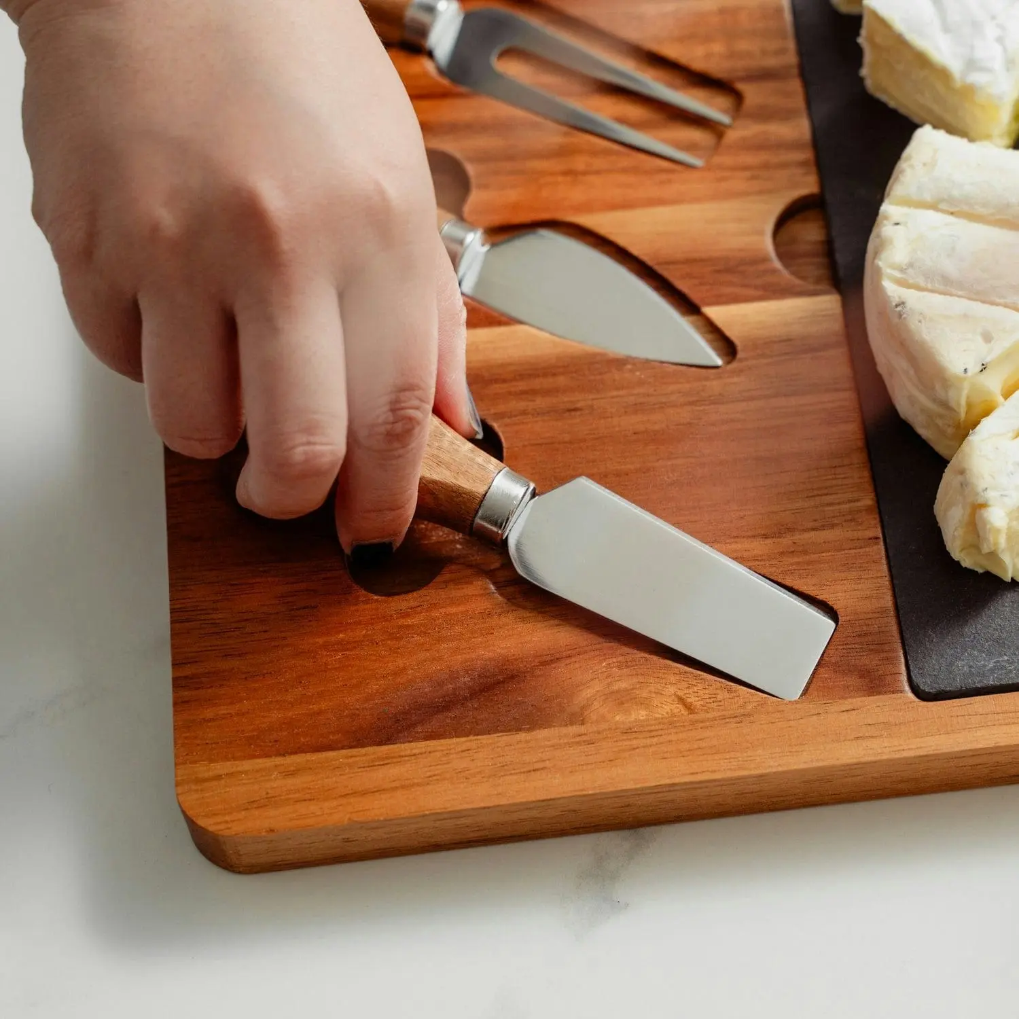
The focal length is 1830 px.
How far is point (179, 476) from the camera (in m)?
0.362
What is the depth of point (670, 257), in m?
0.386
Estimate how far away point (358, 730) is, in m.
0.338
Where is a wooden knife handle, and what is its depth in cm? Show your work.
Position in the image: (454, 478)
Edge pixels: (446, 424), (454, 530)
Apparent size = sqrt((454 - 446)^2 + (530 - 424)^2) = 106 px
Actual size ≈ 2.0 cm
Distance = focal length * actual size / apparent size = 1830 * 2.0 / 106 = 34.5 cm
